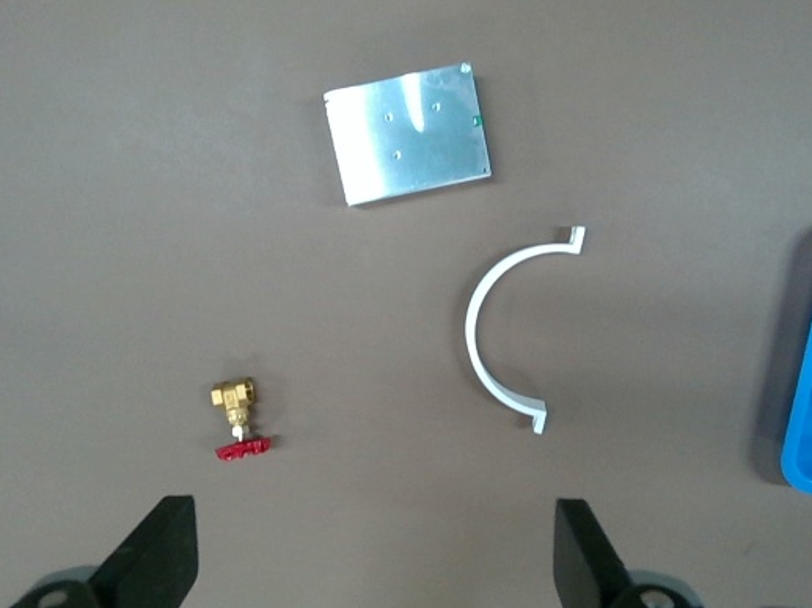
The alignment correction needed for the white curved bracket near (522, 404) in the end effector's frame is 0.11 m to the right and 0.07 m down.
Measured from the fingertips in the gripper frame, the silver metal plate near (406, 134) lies 0.00 m to the right, 0.18 m up and 0.38 m forward.
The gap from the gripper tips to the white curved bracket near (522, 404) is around 0.43 m.
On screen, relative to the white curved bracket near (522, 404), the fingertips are lower.
